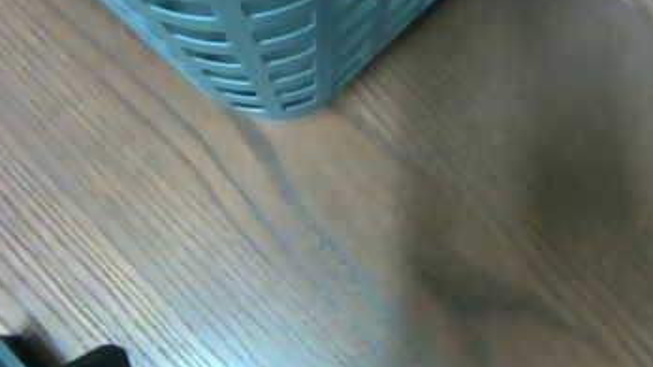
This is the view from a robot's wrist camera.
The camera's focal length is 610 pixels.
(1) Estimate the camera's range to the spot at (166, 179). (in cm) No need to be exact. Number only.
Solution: 35
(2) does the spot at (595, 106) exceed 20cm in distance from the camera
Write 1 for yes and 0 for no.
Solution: 1
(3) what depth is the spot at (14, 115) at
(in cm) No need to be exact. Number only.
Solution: 37
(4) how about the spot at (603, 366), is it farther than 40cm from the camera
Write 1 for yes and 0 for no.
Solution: 0
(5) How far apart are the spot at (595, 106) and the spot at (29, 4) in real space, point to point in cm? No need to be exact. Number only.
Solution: 34
